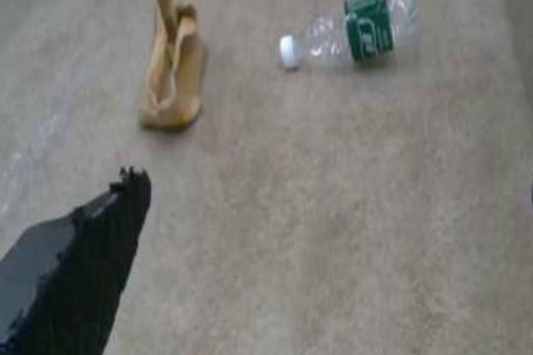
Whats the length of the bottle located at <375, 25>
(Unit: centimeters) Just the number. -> 18.3
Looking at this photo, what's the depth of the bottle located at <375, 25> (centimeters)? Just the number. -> 58.6
